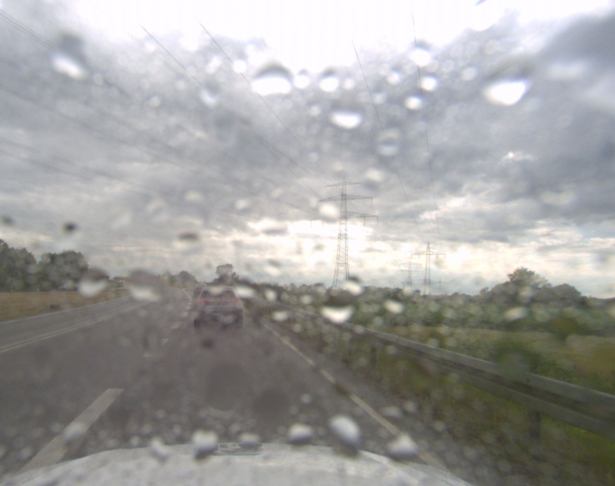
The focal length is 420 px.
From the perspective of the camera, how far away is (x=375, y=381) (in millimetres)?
7055

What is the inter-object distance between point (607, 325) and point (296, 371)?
60.9 m

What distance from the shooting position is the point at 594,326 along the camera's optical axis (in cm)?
5541

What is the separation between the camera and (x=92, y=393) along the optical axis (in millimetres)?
5463

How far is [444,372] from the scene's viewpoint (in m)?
5.41

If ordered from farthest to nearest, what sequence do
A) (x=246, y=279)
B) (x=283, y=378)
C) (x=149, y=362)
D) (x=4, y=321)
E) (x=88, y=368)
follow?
(x=4, y=321) > (x=246, y=279) > (x=149, y=362) > (x=88, y=368) > (x=283, y=378)

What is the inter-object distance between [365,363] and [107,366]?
4.91 m

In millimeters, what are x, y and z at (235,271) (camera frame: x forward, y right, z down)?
(13659, -2472, 912)

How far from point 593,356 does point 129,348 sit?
83.3ft

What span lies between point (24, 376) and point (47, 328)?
31.2 feet

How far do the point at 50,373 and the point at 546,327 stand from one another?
190 feet

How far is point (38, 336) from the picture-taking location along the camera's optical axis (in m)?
11.7

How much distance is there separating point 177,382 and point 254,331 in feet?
23.9

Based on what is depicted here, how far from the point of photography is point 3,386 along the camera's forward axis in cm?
570

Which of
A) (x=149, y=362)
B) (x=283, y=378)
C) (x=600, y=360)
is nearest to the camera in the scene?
(x=283, y=378)

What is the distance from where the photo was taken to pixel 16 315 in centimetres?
2148

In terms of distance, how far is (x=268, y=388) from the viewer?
6.06 metres

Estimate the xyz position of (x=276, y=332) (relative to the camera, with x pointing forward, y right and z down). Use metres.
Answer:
(13.36, -1.08, 2.84)

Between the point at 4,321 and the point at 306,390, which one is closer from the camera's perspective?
the point at 306,390

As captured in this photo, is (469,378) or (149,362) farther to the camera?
(149,362)

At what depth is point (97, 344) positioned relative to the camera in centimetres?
1020

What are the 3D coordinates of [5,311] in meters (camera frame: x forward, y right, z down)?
(23.85, -19.69, 4.26)
